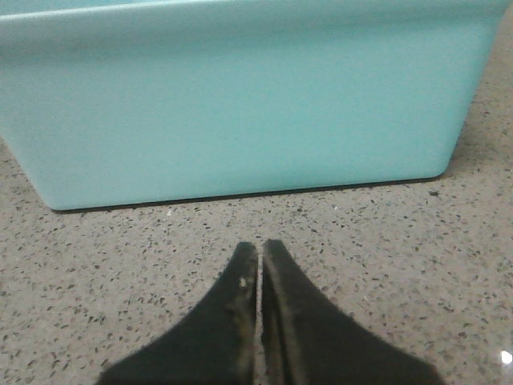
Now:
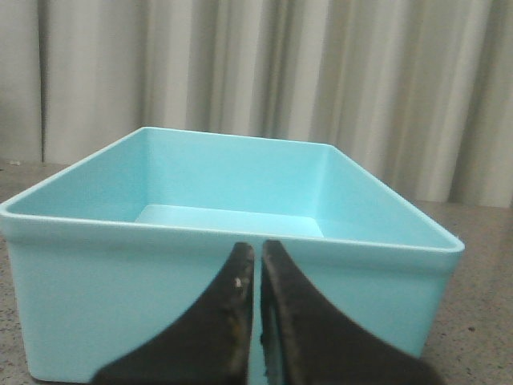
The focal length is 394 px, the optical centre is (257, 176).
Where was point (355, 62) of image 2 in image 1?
out of view
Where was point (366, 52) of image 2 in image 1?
out of view
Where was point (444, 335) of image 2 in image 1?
[488, 114]
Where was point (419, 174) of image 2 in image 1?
out of view
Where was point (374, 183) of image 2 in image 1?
out of view
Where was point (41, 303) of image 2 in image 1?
[24, 128]
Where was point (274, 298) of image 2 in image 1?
on the gripper
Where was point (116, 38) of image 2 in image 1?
out of view
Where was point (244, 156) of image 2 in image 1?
out of view
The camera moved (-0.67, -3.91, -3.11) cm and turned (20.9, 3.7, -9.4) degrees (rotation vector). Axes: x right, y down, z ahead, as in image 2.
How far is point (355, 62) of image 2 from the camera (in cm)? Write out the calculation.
Same point in image 1: out of view, so can't triangulate
Depth by eye ≈ 67.5 cm
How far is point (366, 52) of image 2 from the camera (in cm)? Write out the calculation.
Same point in image 1: out of view, so can't triangulate
Depth by eye ≈ 66.2 cm
